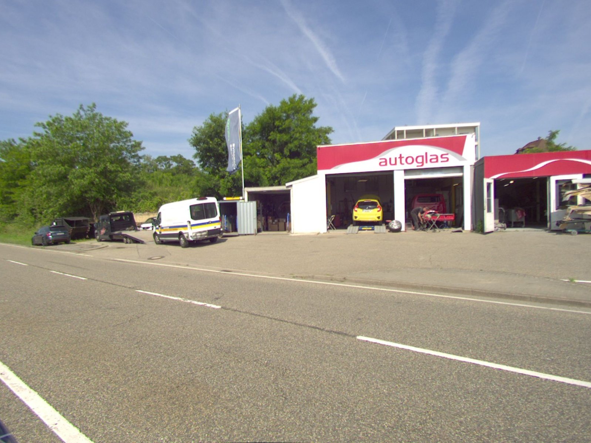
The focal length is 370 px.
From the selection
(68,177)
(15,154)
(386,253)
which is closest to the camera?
(386,253)

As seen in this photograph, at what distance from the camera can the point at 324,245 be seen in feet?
55.3

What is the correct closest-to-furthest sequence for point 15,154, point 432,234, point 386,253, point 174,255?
point 386,253, point 174,255, point 432,234, point 15,154

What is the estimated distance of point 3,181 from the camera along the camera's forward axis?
4406cm

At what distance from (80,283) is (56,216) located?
95.0 feet

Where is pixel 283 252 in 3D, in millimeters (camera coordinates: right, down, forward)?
(-559, 1303, 15858)

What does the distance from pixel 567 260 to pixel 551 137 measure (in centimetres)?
2174

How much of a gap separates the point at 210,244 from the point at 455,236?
12399 millimetres

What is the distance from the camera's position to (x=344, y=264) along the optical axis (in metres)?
12.5

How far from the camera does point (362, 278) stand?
31.8ft

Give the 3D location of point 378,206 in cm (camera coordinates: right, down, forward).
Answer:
(466, -81, 2132)

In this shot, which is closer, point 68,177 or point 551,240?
point 551,240

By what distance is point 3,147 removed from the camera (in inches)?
1728

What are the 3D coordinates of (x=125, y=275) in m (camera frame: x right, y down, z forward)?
(-5.51, 1.70, 11.56)

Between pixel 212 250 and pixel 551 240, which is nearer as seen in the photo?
pixel 551 240

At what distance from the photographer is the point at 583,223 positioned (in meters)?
16.9

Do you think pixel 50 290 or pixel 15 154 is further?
pixel 15 154

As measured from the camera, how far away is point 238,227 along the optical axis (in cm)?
2198

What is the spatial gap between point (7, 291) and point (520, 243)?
16.6 m

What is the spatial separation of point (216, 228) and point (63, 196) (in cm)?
2647

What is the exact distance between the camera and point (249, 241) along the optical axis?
64.9ft

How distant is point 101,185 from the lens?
114ft

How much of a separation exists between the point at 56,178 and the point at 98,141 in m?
4.97
